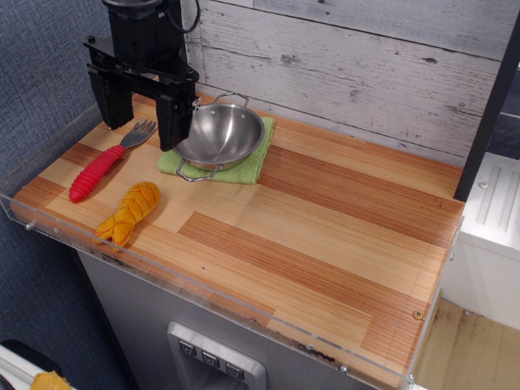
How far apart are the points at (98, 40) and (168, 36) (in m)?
0.059
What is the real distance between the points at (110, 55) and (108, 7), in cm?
4.4
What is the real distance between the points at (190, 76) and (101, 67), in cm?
8.0
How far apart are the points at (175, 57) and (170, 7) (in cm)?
3.4
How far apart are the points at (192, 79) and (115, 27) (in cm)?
6.3
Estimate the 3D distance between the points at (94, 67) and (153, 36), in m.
0.060
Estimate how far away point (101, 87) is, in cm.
37.2
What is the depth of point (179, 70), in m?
0.342
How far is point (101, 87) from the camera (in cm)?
37.2
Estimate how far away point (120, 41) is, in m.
0.339
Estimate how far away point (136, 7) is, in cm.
31.2
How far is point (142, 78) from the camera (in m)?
0.367
